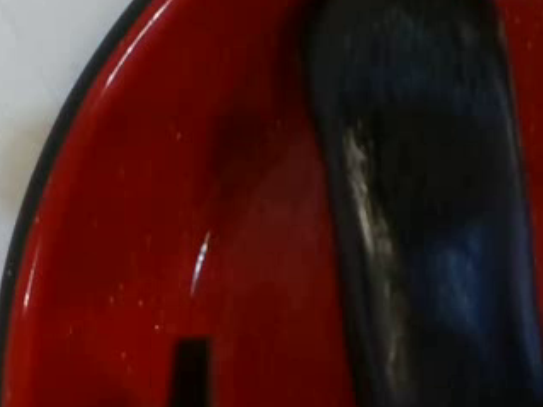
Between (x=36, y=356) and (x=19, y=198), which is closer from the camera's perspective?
(x=36, y=356)

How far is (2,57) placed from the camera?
241mm

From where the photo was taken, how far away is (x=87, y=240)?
0.210 m

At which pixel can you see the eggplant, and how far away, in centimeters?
[428,251], 19.4 centimeters

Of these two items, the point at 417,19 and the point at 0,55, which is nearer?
the point at 417,19

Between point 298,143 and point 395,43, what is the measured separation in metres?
0.039

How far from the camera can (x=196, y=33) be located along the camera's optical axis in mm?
206

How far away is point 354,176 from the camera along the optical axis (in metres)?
0.198

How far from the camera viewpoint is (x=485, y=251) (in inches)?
7.64

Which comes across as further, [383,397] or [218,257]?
[218,257]

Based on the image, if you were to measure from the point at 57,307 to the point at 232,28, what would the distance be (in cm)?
6.7

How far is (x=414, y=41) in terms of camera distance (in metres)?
0.197

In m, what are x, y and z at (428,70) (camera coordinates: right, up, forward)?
(0.029, 0.025, 0.197)

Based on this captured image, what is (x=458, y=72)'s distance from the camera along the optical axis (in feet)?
0.644

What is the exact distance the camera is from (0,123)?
240 mm

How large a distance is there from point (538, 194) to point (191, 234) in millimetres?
75

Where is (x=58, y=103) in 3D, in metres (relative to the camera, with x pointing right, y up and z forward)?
(-0.050, 0.024, 0.239)
